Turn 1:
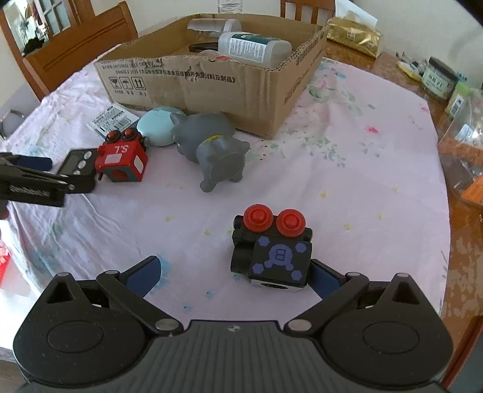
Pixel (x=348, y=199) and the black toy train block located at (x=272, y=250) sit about 9.2 cm from each other.
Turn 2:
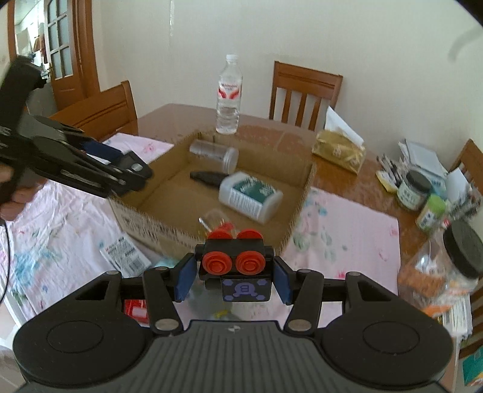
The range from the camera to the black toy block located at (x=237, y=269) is 11.9 cm.
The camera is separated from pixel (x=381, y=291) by 7.0 cm.
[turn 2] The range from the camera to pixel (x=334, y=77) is 95.1 cm.
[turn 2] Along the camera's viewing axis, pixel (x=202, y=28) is 104.1 cm out.
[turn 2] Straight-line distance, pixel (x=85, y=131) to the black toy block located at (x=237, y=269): 70.2 cm.
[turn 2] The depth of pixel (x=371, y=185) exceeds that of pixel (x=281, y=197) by 12.6 cm.
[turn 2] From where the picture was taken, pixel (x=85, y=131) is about 56.2 cm away.
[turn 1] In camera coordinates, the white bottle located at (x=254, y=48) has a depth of 22.4 cm.
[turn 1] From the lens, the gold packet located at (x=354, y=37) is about 32.9 cm away.
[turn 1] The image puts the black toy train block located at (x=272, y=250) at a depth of 12.8 cm.
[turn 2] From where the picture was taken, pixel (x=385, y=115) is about 97.9 cm away.
